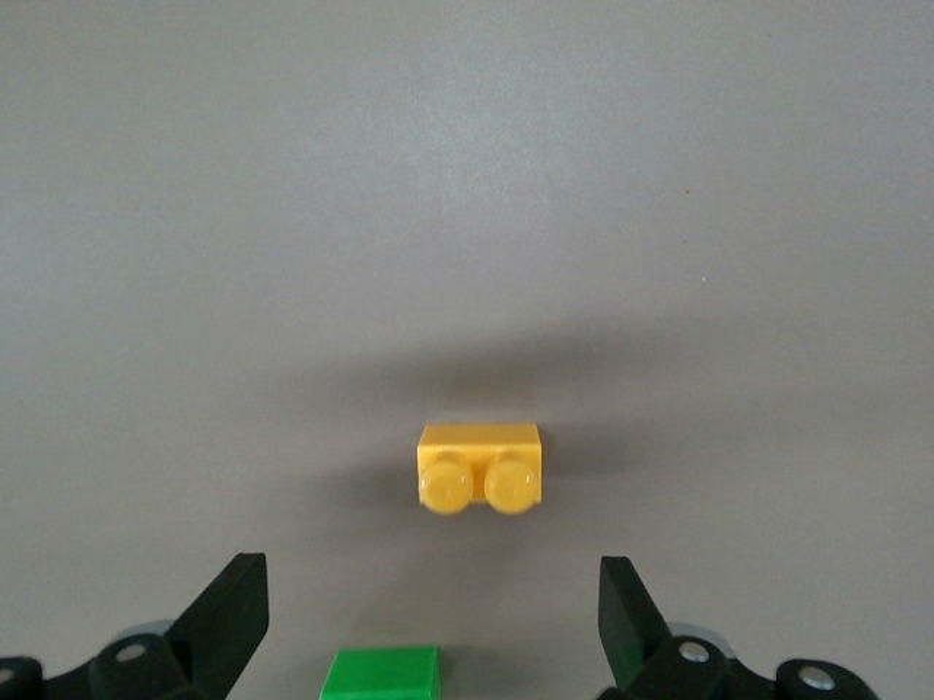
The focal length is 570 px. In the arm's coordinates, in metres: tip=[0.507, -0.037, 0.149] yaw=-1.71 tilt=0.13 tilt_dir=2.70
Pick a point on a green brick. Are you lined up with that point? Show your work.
Green brick: at (365, 674)
Where the gripper would land: (463, 408)
Offset right in the picture ~ -0.059 m
Offset up in the picture ~ -0.153 m
Picture right, in the arm's axes = (cos(yaw), sin(yaw)) = (cos(-1.71), sin(-1.71)) = (-0.139, -0.990)
Picture up, in the arm's axes = (-sin(yaw), cos(yaw)) = (0.990, -0.139)
Move = offset right * picture right + offset up * picture up = -0.059 * (-0.139, -0.990) + (-0.153) * (0.990, -0.139) = (-0.143, 0.080) m
Goal = tip + move = (0.507, -0.037) + (-0.143, 0.080) = (0.364, 0.043) m
Length of the move = sqrt((-0.143)**2 + 0.080**2) = 0.164 m
Lined up (within 0.02 m)? 0.164 >= 0.02, so no
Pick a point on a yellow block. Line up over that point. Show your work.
Yellow block: at (472, 463)
Where the gripper would land: (463, 408)
Offset right in the picture ~ 0.005 m
Offset up in the picture ~ -0.015 m
Picture right, in the arm's axes = (cos(yaw), sin(yaw)) = (cos(-1.71), sin(-1.71)) = (-0.139, -0.990)
Picture up, in the arm's axes = (-sin(yaw), cos(yaw)) = (0.990, -0.139)
Move = offset right * picture right + offset up * picture up = 0.005 * (-0.139, -0.990) + (-0.015) * (0.990, -0.139) = (-0.016, -0.003) m
Goal = tip + move = (0.507, -0.037) + (-0.016, -0.003) = (0.491, -0.040) m
Length of the move = sqrt((-0.016)**2 + (-0.003)**2) = 0.016 m
Lined up already (within 0.02 m)? 0.016 < 0.02, so yes
